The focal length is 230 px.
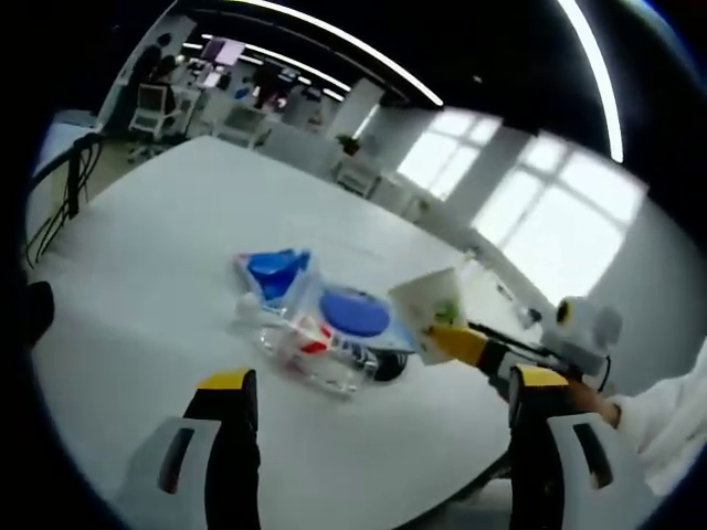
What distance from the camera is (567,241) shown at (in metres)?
1.804

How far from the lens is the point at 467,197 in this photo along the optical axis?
2.983 metres

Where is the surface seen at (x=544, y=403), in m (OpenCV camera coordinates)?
(0.065, 0.051, 0.063)

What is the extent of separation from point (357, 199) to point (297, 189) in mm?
407

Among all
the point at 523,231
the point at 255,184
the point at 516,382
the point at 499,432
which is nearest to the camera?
the point at 516,382

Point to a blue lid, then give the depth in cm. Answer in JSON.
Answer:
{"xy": [354, 311], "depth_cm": 35.4}

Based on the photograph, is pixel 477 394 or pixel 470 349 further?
pixel 477 394

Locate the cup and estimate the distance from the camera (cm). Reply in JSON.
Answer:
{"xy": [429, 310], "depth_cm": 20.1}

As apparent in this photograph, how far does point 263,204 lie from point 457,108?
4446 millimetres

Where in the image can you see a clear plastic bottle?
(315,351)

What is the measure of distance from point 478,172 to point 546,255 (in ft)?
5.113

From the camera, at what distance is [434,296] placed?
0.199m

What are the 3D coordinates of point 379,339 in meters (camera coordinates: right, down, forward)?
(0.004, 0.097, 0.327)

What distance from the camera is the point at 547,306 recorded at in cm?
187.8

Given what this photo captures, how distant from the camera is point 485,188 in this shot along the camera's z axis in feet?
9.087

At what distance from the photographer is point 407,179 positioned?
411.1 centimetres

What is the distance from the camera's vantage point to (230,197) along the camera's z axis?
45.4cm

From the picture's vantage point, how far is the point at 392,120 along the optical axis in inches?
198.44

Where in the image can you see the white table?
[144, 255]

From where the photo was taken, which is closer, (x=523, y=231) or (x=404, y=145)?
(x=523, y=231)

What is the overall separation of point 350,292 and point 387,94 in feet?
20.677
